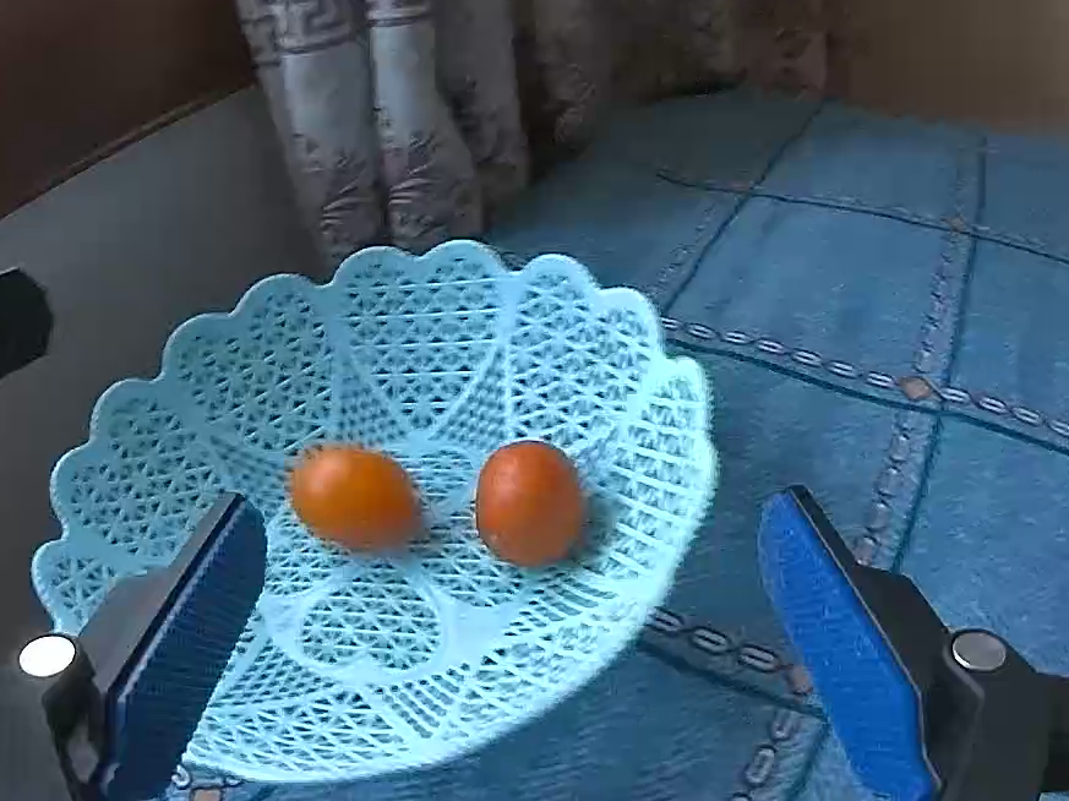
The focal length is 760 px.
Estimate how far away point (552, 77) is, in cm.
45.6
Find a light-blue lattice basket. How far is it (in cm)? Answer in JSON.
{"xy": [366, 664], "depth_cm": 21.0}
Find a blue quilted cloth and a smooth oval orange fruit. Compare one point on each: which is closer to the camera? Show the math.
Blue quilted cloth: at (1005, 348), depth ~ 26.7 cm
Smooth oval orange fruit: at (529, 497), depth ~ 21.3 cm
Depths: 21.3 < 26.7
Answer: smooth oval orange fruit
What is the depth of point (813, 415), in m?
0.264
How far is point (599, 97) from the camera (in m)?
0.490
